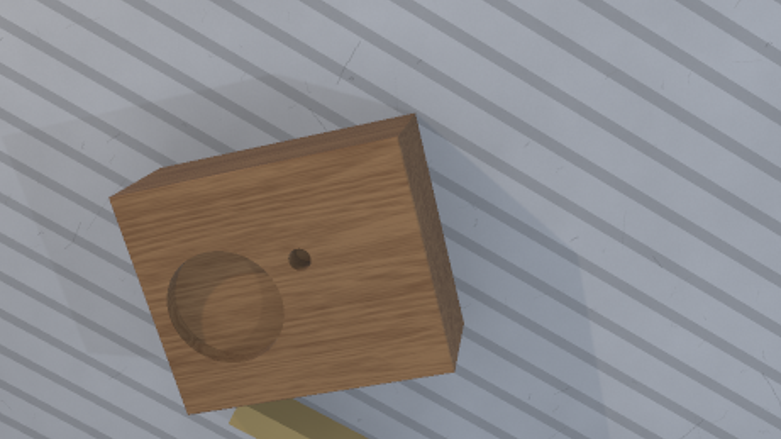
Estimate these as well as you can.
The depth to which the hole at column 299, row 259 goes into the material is 1 cm.
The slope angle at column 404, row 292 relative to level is 0 degrees.
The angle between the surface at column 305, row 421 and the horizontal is 90 degrees.
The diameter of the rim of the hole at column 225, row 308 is 4 cm.
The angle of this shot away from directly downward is 18 degrees.
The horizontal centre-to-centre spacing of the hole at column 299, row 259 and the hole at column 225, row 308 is 3 cm.
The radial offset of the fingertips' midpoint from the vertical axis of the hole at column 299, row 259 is 6 cm.
